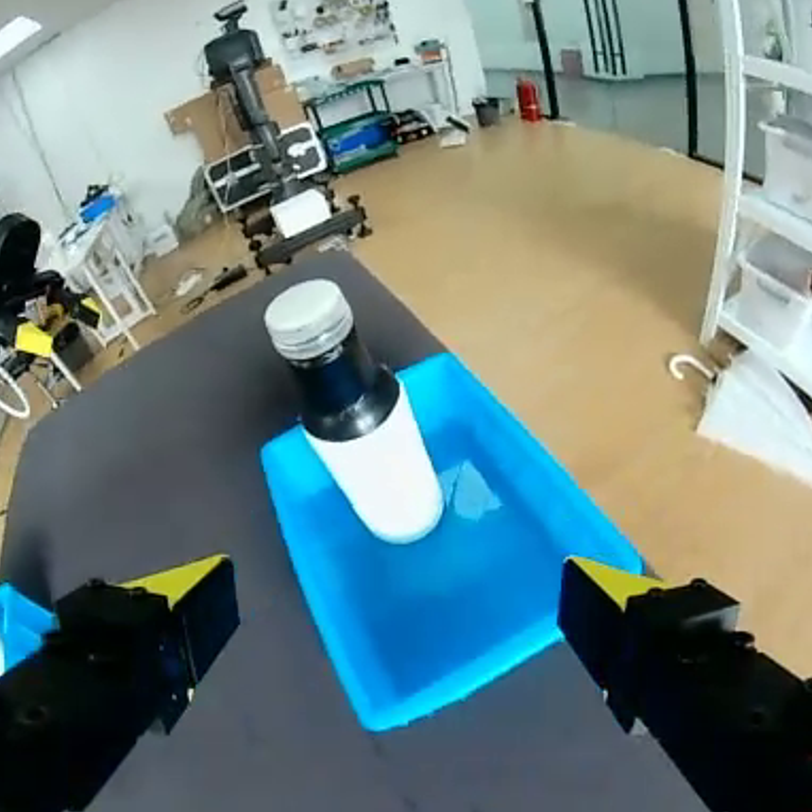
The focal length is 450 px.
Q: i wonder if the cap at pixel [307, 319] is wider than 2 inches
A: no
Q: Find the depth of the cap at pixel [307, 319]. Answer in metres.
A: About 0.197 metres from the camera.
